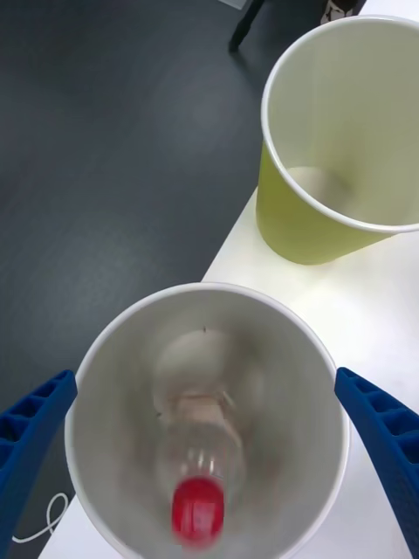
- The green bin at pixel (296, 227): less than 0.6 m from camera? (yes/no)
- yes
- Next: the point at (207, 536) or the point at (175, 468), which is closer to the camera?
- the point at (207, 536)
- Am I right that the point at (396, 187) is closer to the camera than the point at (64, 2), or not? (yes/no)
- yes
